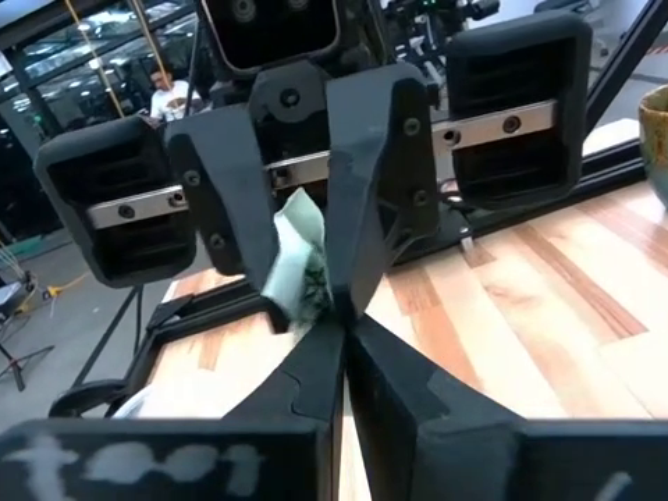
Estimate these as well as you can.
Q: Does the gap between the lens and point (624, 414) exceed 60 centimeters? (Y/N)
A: N
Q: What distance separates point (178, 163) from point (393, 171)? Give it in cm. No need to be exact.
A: around 7 centimeters
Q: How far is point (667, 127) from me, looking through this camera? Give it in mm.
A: around 405 millimeters
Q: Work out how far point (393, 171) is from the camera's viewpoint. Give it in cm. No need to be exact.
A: around 15 centimeters
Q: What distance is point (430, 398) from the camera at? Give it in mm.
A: around 65 millimeters
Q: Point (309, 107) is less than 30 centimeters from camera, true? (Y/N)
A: Y
